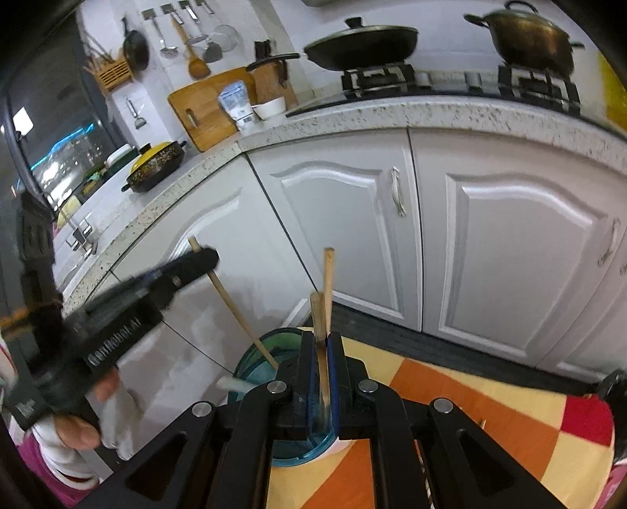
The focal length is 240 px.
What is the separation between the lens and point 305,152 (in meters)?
0.481

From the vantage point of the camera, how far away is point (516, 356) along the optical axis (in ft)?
1.728

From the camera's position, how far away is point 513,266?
1.209 ft

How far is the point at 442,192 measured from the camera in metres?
0.371

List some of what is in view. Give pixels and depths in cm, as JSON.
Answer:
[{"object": "holder", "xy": [255, 352], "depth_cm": 22.4}, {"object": "thicker wooden handle", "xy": [318, 319], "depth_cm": 13.4}]

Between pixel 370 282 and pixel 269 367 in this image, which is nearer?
pixel 269 367

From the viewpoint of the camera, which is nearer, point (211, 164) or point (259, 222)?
point (211, 164)

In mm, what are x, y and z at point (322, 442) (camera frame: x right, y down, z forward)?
(5, 131, 160)

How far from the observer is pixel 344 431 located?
0.213 feet

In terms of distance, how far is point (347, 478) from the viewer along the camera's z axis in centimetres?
21.2

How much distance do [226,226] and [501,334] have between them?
827mm

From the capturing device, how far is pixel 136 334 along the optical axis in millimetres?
82

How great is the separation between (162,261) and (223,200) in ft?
0.738

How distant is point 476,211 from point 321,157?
332 mm

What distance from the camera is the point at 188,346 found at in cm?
60.3

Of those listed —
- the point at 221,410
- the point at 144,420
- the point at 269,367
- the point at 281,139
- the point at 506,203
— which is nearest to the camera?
the point at 221,410

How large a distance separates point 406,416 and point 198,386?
77.3 cm

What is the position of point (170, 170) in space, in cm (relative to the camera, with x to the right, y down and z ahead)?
(-52.8, -38.8, 69.4)
